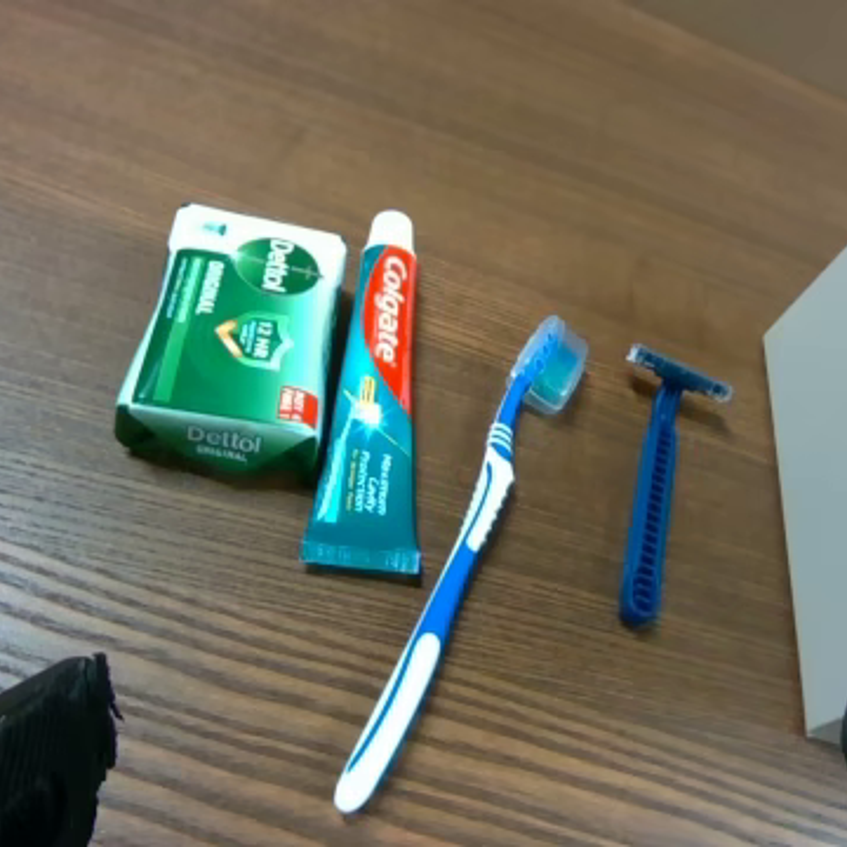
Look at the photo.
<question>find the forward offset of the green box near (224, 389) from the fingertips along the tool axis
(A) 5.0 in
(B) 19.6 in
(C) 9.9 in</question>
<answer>(A) 5.0 in</answer>
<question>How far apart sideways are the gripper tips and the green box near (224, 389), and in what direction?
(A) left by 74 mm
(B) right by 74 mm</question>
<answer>(A) left by 74 mm</answer>
